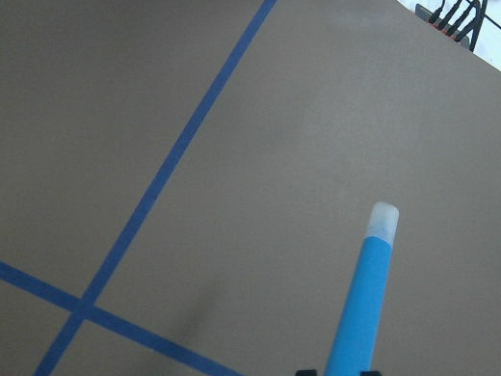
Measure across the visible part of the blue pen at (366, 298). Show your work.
Actual span ≈ 1.4 cm
Edge pixels: (348, 293), (381, 303)
Span in pixels = √((381 − 348)² + (303 − 293)²) = 34 px
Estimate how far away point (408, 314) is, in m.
0.41
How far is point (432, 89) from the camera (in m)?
0.48
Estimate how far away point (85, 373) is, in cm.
32.3
